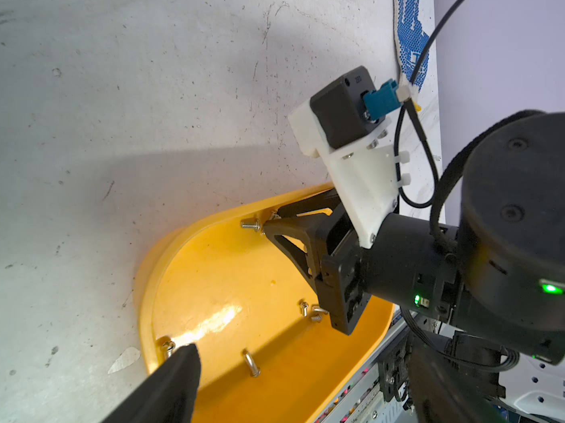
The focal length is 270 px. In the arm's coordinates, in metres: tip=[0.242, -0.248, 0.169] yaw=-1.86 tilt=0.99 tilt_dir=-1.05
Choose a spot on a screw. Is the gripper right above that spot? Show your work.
Screw: at (247, 226)
Where the gripper would land: (164, 311)
Offset right in the image ≈ 0.059 m
Offset up in the image ≈ 0.061 m
Image right, in the arm's axes = (cos(yaw), sin(yaw)) = (cos(-1.86), sin(-1.86)) = (-0.285, -0.958)
Image up, in the arm's axes = (-sin(yaw), cos(yaw)) = (0.958, -0.285)
Move = offset right × image right + offset up × image up = 0.059 × (-0.285, -0.958) + 0.061 × (0.958, -0.285) = (0.042, -0.074) m
Target = tip + move = (0.242, -0.248) + (0.042, -0.074) = (0.284, -0.322) m
Length of the move = √(0.042² + (-0.074)²) = 0.085 m
Lined up (within 0.02 m)? 0.085 ≥ 0.02, so no
